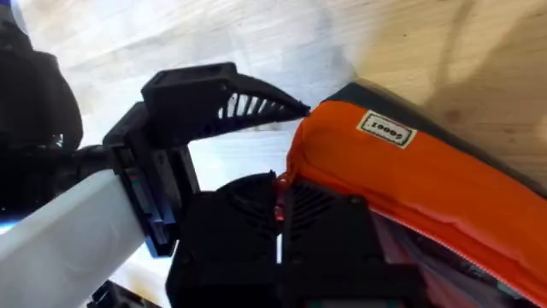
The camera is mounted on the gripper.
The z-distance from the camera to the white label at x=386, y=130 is 22.6 centimetres.
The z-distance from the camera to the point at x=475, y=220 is 19.8 centimetres.
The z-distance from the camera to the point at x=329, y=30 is 27.8 centimetres.
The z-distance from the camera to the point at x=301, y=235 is 12.1 centimetres.
